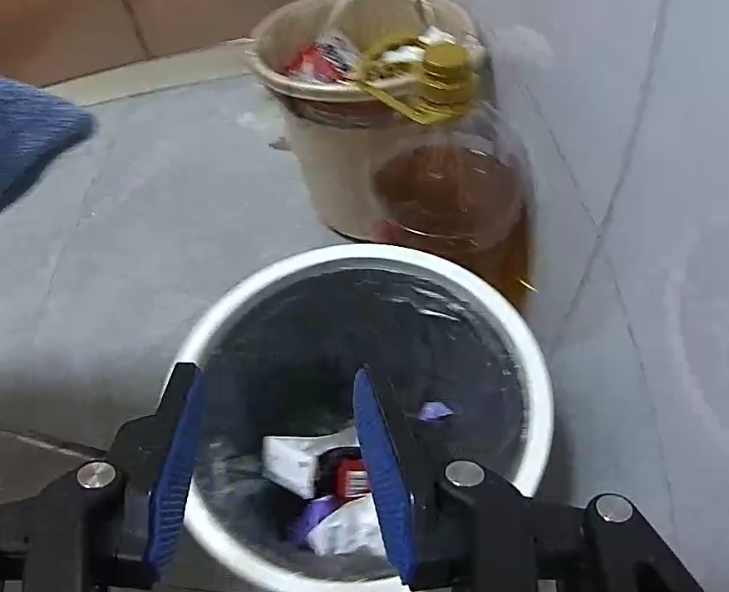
Input: Relative to the point at (181, 482), how far back does the trash seen at (321, 472) sit (cm)?
Output: 30.8 centimetres
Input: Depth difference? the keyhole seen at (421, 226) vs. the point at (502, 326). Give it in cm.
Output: not in frame
Input: Can you tell how far the point at (312, 71) is from the camera (cm)?
Output: 58.9 centimetres
Input: Locate a white bin with one point.
Output: (528, 360)
Input: How far does the point at (486, 260) lie from the point of view of this shot (cm)?
Output: 46.7 centimetres
